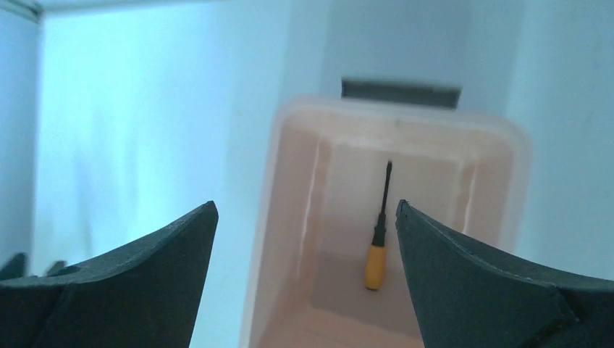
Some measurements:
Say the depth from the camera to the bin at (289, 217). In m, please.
roughly 0.349 m

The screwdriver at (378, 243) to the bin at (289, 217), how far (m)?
roughly 0.123 m

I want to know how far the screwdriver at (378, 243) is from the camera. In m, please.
roughly 0.393 m

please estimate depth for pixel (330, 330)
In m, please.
roughly 0.401 m

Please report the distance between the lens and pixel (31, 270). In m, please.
roughly 0.613 m

